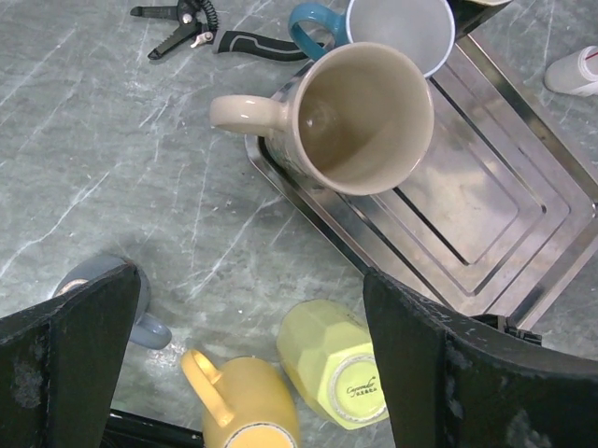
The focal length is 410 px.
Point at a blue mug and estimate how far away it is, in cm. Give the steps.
Pixel: (408, 25)
Endpoints: (291, 38), (453, 38)
Size in the image = 453 − 291 = 162 px
Actual size ≈ 12.6 cm
Depth = focal length × actual size / size in the image = 410 × 12.6 / 162 = 31.9 cm
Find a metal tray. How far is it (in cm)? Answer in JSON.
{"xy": [486, 232], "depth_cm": 41.4}
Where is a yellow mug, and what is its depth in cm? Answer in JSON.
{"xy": [326, 352], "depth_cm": 28.6}
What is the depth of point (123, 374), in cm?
36.3
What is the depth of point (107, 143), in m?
0.361
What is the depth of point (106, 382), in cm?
11.9
